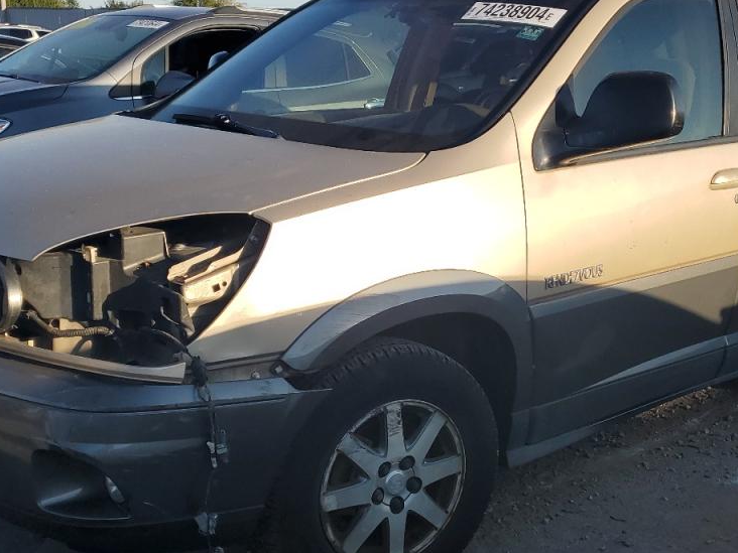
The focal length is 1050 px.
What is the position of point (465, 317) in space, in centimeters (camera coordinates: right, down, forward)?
(31, 13, 334)

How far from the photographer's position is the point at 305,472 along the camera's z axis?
9.55 feet

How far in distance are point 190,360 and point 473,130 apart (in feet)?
4.09

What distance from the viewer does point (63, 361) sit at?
9.18ft

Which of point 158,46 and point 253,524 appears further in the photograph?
point 158,46

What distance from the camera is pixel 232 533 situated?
9.50 ft

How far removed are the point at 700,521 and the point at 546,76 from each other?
1.78 m

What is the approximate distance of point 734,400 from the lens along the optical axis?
5.23m

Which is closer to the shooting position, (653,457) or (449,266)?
(449,266)

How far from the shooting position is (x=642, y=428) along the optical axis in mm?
4809

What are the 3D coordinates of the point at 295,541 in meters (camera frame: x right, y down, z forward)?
(-0.21, 0.75, 2.96)

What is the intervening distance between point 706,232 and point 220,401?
84.6 inches

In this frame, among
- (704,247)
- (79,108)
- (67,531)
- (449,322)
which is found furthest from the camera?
(79,108)

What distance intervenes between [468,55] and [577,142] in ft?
1.79

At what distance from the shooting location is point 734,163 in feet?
13.5

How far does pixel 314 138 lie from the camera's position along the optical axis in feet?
11.6

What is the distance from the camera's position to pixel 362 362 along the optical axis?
2991 mm

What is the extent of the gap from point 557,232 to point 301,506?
1.26 m

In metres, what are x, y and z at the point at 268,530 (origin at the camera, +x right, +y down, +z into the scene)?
(-0.28, 0.72, 2.97)

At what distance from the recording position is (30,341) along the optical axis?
2873mm

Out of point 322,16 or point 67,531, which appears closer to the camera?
point 67,531

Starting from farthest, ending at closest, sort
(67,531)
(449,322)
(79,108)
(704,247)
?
(79,108), (704,247), (449,322), (67,531)

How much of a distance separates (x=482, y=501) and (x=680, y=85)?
6.03 feet
